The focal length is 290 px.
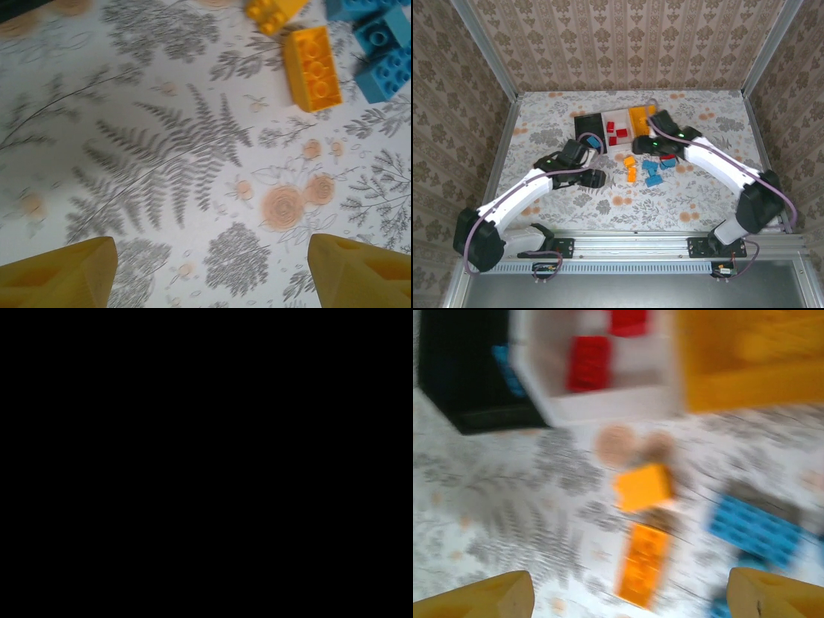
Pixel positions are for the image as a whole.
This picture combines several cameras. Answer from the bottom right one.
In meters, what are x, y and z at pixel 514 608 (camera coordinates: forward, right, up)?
(0.080, -0.029, -0.040)

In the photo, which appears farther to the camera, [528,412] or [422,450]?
[422,450]

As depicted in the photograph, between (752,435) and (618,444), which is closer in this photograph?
(752,435)

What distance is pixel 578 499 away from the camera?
11.25 inches

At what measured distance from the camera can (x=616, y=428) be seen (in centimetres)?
27.4

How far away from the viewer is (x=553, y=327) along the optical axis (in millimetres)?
253

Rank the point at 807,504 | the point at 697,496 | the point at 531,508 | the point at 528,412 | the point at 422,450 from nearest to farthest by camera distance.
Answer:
the point at 807,504, the point at 697,496, the point at 528,412, the point at 531,508, the point at 422,450

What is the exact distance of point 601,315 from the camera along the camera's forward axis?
28.3 centimetres

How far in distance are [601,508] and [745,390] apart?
0.520 ft

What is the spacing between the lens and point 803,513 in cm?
20.6

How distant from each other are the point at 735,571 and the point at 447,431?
0.39m

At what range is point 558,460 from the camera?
298 mm

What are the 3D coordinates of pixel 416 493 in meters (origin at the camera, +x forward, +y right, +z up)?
(0.389, -0.267, -0.040)

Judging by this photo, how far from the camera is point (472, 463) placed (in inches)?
13.76

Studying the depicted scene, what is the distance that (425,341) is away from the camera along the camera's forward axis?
277 millimetres

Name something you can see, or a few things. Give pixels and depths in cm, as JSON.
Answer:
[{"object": "long orange brick", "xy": [643, 563], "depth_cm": 23.2}, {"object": "blue lego", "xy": [505, 367], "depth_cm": 29.7}]

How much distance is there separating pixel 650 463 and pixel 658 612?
130mm

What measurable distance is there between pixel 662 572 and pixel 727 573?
53mm
